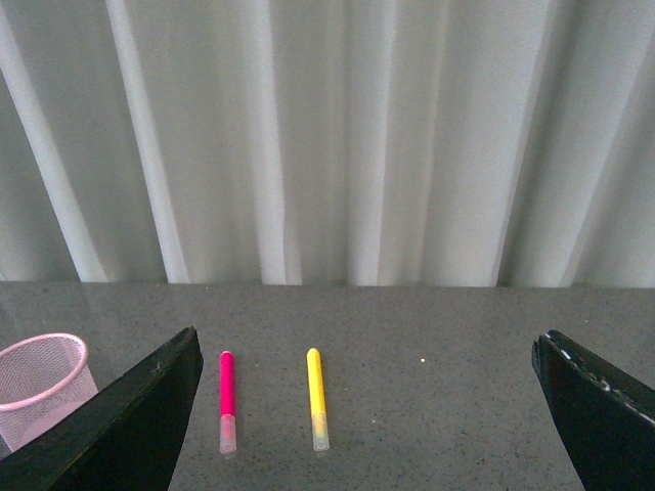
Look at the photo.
### How far apart are the spot at <51, 270> and the spot at <199, 465> in real space, point to point? Say it as you would aloud.
Twenty inches

### The spot at <465, 79> is how far from the camera? Say it as you would aloud.
Twenty inches

### please estimate depth for the spot at <271, 90>
Say it as you would aloud.
Twenty inches

### Measure the spot at <175, 365> to the spot at <271, 90>, straight line. Say it as you would aloud.
Nineteen inches

